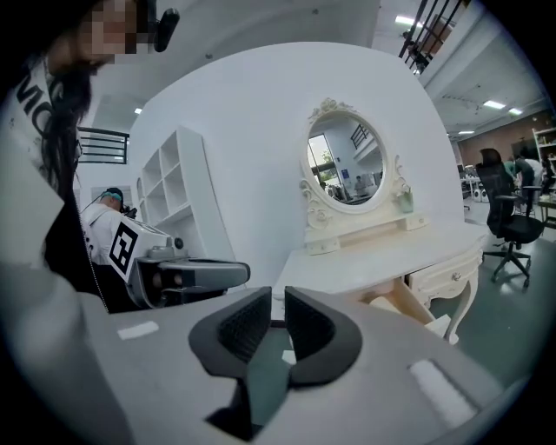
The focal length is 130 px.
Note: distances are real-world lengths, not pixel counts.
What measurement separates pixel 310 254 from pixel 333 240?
13.9 centimetres

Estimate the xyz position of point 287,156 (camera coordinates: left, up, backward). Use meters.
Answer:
(-0.058, 0.402, -0.767)

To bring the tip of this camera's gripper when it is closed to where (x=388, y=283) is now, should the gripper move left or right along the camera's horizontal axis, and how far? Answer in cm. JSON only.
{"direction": "right", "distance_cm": 41.4}

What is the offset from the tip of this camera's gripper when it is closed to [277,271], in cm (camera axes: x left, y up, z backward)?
(-0.5, -31.4, -81.7)

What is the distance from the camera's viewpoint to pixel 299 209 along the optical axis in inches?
31.72

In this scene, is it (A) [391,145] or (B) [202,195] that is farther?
(B) [202,195]

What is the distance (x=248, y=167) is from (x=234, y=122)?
40.1 centimetres

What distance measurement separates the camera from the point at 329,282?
41.6cm

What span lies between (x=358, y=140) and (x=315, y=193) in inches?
16.79

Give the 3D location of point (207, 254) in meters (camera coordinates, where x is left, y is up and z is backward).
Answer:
(0.462, -0.215, -0.785)

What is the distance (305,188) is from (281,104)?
60.0 cm

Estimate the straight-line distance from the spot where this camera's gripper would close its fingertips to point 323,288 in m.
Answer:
0.37

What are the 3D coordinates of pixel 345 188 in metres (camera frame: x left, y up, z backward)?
(-0.393, 0.194, -0.704)

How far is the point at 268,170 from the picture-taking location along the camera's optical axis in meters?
0.82

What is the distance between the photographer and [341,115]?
0.60 meters

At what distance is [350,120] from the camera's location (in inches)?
24.18

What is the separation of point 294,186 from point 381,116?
699 millimetres

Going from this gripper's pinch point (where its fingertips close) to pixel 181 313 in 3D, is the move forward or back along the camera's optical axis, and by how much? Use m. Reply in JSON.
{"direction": "back", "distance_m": 0.055}

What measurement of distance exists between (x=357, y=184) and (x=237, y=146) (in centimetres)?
84.5

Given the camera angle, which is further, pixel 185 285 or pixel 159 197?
pixel 159 197

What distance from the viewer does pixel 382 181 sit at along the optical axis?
0.62m

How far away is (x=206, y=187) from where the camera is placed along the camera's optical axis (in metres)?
0.91

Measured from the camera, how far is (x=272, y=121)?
74.7 cm

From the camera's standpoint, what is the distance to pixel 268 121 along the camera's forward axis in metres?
0.75

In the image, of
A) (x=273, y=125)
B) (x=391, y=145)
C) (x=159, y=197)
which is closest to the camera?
(x=391, y=145)

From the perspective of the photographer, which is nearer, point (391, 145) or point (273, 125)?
point (391, 145)

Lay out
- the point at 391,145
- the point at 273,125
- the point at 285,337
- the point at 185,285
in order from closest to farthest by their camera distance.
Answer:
the point at 185,285 < the point at 391,145 < the point at 273,125 < the point at 285,337
